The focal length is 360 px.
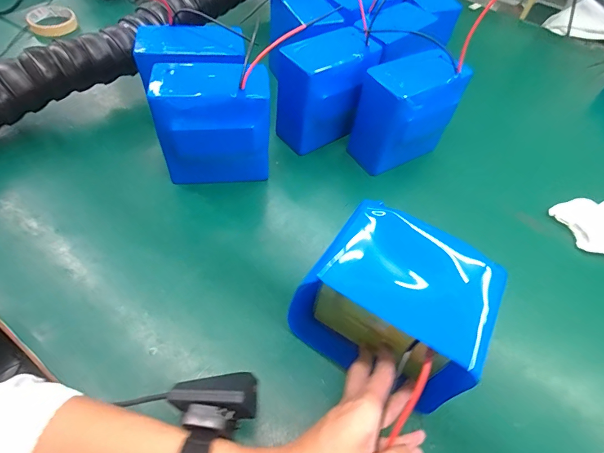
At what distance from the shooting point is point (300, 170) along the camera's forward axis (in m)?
0.567

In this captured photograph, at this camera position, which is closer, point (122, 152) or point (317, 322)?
point (317, 322)

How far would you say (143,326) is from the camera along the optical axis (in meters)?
0.395

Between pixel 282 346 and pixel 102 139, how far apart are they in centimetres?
43.1

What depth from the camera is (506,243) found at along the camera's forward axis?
0.531 meters

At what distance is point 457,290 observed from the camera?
0.955 feet

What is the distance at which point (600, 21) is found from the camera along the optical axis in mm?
959

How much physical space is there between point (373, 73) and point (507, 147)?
0.324 m

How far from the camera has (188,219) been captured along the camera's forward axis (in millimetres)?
487

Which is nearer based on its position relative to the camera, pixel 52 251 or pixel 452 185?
pixel 52 251

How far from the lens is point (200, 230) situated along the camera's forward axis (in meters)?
0.479

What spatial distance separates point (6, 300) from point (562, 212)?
29.18 inches

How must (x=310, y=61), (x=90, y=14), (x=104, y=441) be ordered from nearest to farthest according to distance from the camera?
(x=104, y=441) → (x=310, y=61) → (x=90, y=14)

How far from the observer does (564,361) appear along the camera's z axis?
41.6cm

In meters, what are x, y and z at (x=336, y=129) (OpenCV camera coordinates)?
(0.055, -0.155, 0.571)

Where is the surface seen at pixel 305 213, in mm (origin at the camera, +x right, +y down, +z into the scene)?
(6, -18, 517)

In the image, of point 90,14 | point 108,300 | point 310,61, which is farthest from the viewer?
point 90,14

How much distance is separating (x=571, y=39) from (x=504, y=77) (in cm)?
20.9

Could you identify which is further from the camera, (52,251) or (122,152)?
(122,152)

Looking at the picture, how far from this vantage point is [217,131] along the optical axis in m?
0.441

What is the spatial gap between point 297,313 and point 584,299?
0.387m

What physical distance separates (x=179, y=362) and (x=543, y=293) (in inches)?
18.60

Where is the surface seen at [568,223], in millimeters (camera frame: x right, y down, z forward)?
(397, -4, 533)
